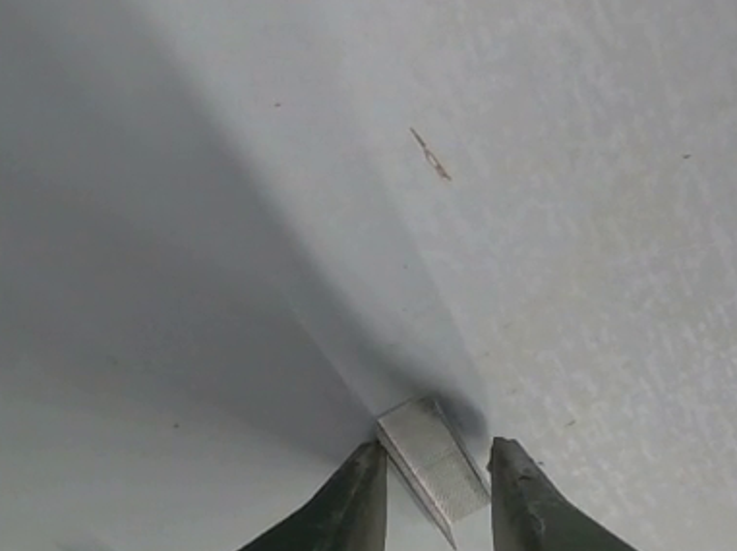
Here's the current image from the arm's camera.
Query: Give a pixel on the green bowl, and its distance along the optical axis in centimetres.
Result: Not in the image
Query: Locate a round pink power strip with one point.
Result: Not in the image
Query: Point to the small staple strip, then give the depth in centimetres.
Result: (x=438, y=474), 14.3 centimetres
